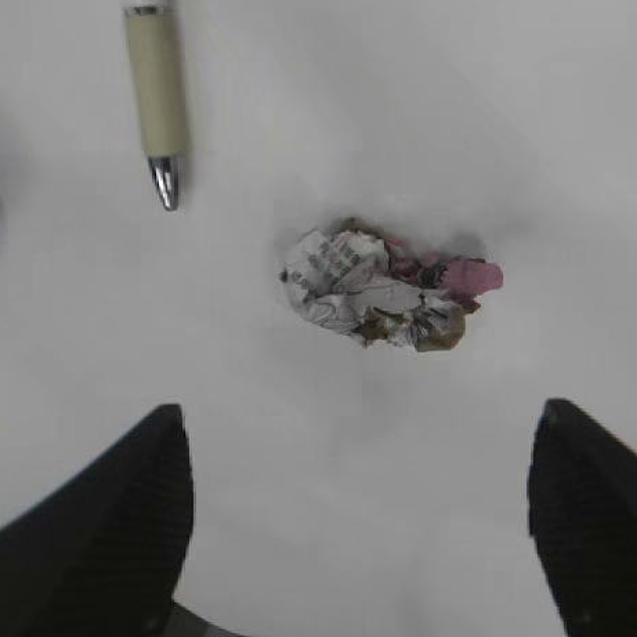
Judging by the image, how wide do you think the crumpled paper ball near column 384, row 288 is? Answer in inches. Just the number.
1.3
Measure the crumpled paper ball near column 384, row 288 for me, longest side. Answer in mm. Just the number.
58
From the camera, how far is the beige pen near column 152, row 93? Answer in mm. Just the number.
186
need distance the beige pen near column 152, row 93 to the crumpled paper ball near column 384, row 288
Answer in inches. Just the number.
3.3
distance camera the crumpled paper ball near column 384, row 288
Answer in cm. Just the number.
19.3
